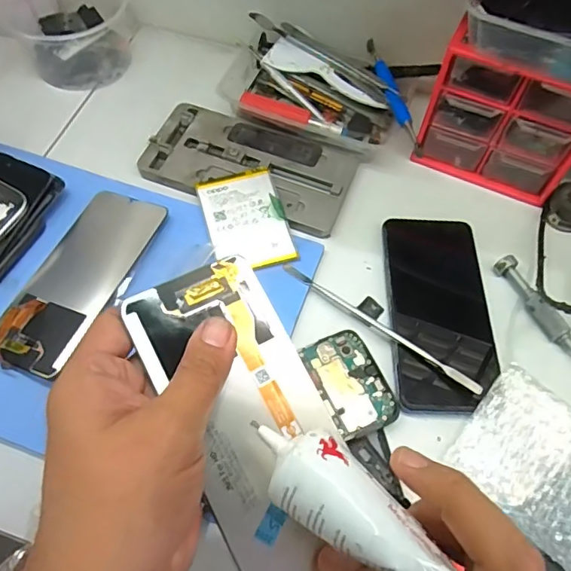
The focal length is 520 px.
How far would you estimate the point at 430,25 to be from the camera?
47.3cm

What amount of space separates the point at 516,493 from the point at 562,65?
28.8 centimetres

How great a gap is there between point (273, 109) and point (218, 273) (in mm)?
252

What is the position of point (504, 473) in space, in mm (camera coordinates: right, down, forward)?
(141, 121, 335)

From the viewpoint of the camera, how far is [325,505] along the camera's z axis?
0.191m

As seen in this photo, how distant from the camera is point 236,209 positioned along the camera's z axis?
1.398 ft

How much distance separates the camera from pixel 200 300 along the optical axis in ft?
0.869

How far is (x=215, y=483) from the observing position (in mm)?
236

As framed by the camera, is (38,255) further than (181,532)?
Yes

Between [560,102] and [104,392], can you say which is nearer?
[104,392]

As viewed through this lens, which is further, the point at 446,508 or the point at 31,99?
the point at 31,99

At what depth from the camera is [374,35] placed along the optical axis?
48.8cm

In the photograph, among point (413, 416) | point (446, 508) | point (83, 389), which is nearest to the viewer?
point (446, 508)

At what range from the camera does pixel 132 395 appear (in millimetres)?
224

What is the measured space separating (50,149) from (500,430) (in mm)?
435

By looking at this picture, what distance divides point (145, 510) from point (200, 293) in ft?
0.358

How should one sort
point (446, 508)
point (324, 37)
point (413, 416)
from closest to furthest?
point (446, 508) → point (413, 416) → point (324, 37)

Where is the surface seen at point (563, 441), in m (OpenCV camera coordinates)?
(0.180, 0.101, 0.336)

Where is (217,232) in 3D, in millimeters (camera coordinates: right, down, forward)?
(-55, -43, 418)

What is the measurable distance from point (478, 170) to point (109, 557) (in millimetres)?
415

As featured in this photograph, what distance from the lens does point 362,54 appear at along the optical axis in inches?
19.75

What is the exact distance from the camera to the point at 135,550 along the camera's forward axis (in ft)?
0.613

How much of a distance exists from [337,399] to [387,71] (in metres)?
0.304
